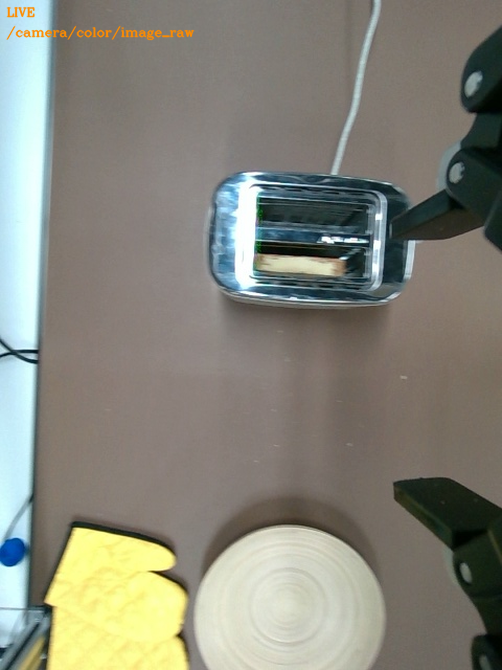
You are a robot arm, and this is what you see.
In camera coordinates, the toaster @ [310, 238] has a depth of 0.492 m.
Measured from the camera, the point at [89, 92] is 0.655 m away.
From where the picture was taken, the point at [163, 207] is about 0.660 m away.
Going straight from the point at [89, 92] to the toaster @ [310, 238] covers 0.466 m.
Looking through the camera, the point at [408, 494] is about 0.135 m away.
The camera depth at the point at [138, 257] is 0.661 m.
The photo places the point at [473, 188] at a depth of 0.098 m.
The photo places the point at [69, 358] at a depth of 0.664 m.
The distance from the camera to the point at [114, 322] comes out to 0.663 m.
